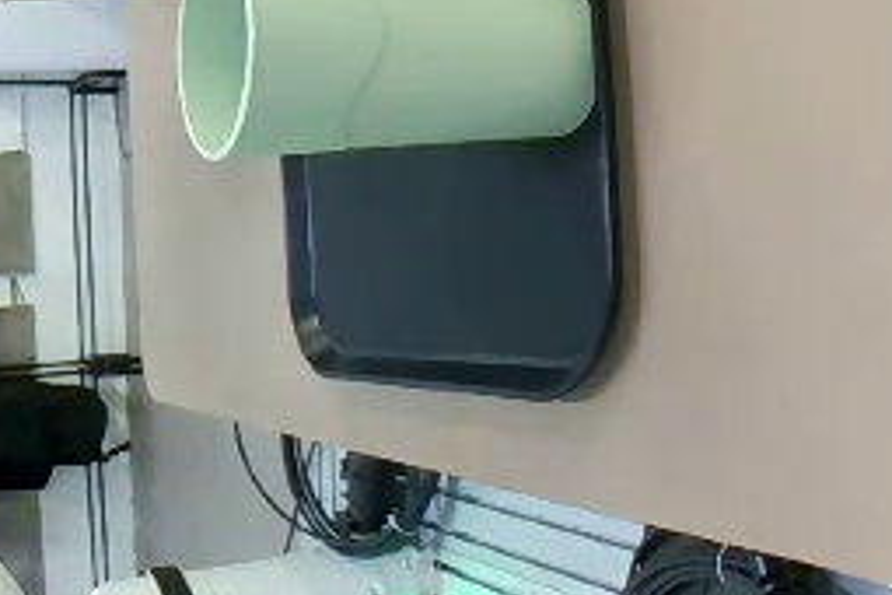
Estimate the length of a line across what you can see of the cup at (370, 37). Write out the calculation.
Physical size ≈ 16.9 cm
Edges: (180, 49), (589, 24)
Size in pixels = √((589 − 180)² + (49 − 24)²) = 410 px
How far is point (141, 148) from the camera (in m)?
1.136
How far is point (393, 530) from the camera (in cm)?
99.4
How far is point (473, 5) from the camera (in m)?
0.475
